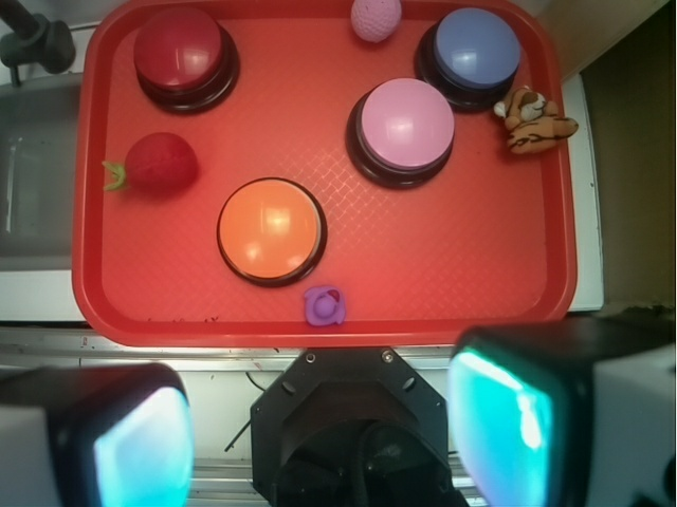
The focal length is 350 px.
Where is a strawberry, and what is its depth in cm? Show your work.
Position in the image: (160, 163)
Opposite edges: (103, 162), (196, 162)
Apparent span = 196 - 103 = 93 px
Physical span ≈ 7.1 cm
Depth = focal length * physical span / apparent span = 350 * 7.1 / 93 = 26.7 cm
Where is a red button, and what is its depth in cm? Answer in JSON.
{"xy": [181, 51], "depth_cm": 26.3}
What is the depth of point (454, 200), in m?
0.293
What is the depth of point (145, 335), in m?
0.272
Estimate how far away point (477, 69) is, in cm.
26.8
